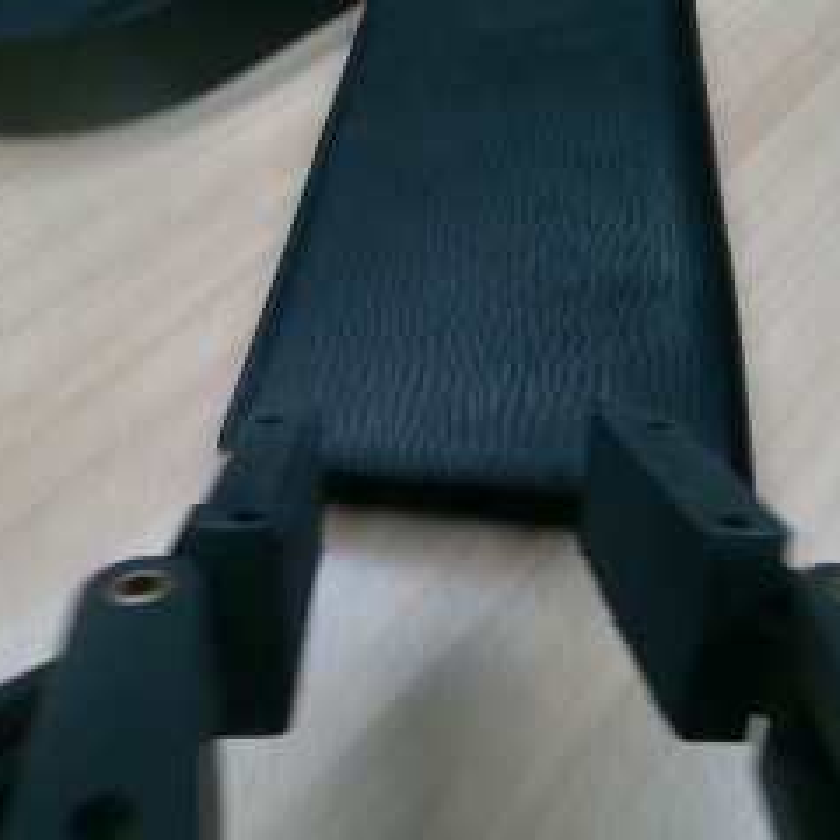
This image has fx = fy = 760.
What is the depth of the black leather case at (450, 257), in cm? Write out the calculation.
Actual size ≈ 10.2 cm
Edge pixels: (285, 257), (729, 257)
Size in the image = 729 - 285 = 444 px
Depth = focal length × actual size / size in the image = 760 × 10.2 / 444 = 17.5 cm
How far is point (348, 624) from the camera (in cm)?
13.6
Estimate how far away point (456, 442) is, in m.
0.147
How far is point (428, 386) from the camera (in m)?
0.155
